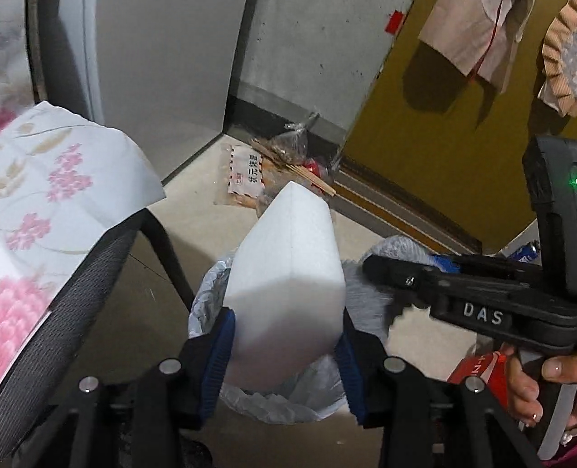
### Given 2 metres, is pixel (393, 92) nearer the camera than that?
yes

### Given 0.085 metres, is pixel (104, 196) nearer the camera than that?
no

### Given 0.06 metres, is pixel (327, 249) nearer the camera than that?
no

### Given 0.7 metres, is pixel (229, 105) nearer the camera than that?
no

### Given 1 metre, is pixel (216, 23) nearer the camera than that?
yes

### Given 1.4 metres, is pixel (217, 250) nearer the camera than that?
yes

